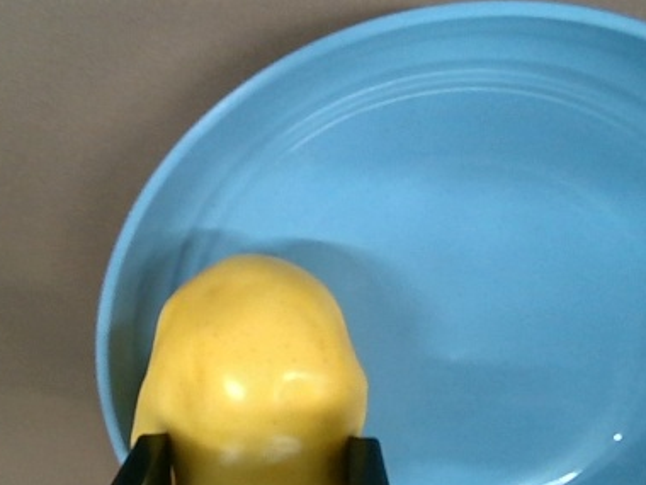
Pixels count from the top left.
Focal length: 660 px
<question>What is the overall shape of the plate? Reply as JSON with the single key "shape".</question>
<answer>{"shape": "round"}</answer>
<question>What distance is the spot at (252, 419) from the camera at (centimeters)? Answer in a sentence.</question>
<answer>From where the picture was taken, the spot at (252, 419) is about 14.3 centimeters away.</answer>
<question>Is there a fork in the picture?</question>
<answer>No, there's no fork.</answer>
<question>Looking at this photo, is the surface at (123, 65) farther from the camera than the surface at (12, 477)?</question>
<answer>no</answer>
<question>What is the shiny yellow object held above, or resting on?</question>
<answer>The shiny yellow object is over the blue plate.</answer>
